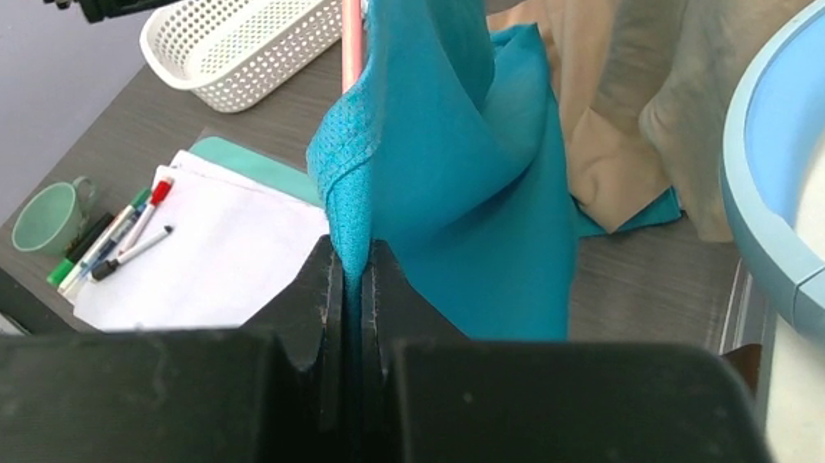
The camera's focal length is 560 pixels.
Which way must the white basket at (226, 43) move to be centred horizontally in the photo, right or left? Right.
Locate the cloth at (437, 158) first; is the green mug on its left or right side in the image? Left.
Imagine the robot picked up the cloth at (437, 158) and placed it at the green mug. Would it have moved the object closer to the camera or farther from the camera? Farther.
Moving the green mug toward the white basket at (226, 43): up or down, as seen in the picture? Up.
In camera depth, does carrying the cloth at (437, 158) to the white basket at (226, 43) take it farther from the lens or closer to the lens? Farther.
